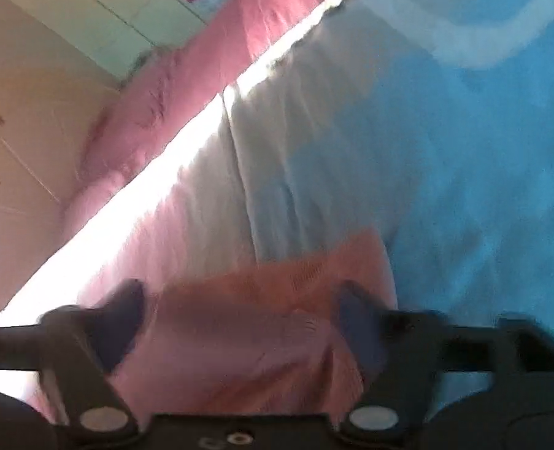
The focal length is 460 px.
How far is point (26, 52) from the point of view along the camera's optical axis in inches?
71.64

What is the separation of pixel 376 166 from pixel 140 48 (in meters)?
2.310

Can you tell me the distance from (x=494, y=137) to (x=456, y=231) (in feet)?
0.148

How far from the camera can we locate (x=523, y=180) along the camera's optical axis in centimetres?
16.3

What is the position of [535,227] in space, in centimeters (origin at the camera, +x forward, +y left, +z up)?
(15.1, -9.6, -0.3)

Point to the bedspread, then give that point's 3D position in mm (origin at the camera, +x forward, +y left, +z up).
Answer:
(497, 163), at (176, -93, 24)

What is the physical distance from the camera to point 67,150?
1669mm

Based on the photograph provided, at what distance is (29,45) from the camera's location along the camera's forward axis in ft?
6.085

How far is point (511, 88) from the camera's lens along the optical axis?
0.603 ft

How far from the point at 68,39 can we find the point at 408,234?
2.457m

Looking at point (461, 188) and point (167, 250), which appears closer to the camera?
point (461, 188)

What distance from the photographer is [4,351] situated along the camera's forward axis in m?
0.075

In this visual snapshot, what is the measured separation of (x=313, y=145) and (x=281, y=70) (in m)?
0.108

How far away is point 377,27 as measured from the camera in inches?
11.19

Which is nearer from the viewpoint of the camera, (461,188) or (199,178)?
(461,188)

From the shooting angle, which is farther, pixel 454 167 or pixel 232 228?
pixel 232 228

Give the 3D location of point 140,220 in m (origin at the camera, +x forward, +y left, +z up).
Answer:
(0.415, 0.127, 0.004)

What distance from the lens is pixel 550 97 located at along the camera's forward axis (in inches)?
6.54

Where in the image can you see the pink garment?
[252,335]
